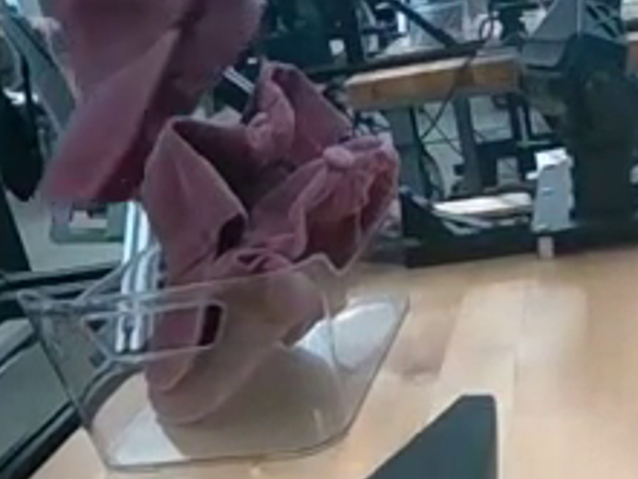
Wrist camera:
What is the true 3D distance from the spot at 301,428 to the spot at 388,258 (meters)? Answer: 0.295
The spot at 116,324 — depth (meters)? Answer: 0.522
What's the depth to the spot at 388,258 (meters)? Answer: 0.807
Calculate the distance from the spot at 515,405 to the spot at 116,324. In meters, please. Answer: 0.218
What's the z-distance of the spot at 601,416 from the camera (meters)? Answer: 0.475
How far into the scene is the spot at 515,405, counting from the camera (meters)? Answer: 0.510
